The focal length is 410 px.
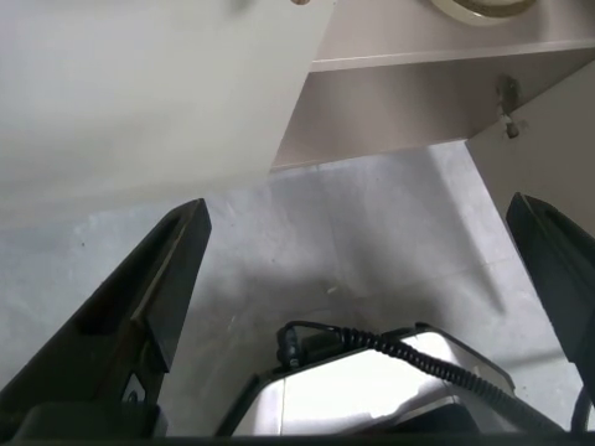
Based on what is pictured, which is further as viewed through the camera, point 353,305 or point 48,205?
point 353,305

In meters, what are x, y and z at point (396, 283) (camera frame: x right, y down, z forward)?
(0.188, 0.114, 0.758)

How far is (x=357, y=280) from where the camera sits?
74.4 centimetres

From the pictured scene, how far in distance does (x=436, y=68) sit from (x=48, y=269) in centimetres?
71.0

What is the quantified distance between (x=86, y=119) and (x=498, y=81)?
1.929ft

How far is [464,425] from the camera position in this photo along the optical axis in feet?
1.622

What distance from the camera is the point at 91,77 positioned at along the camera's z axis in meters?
0.229

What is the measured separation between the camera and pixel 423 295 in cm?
76.5

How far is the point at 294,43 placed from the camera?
24.8 centimetres

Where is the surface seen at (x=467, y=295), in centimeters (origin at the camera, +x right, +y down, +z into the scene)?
(34.1, 14.5, 78.3)

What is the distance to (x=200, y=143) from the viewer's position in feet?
1.205

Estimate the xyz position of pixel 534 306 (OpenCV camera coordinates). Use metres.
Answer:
(0.501, 0.177, 0.809)

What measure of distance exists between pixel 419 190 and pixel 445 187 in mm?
62

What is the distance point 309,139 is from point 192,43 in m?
0.418

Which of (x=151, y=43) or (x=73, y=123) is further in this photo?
(x=73, y=123)

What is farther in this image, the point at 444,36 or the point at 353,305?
the point at 353,305

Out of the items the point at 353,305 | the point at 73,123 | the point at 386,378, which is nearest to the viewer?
the point at 73,123

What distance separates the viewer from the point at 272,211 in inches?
28.55

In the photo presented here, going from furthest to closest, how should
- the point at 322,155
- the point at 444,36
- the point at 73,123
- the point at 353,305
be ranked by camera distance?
the point at 353,305 → the point at 322,155 → the point at 444,36 → the point at 73,123

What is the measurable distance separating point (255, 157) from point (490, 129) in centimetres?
42.4

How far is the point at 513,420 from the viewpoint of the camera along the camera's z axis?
51.1 cm

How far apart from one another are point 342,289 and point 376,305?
0.072 m

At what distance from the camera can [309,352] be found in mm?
502
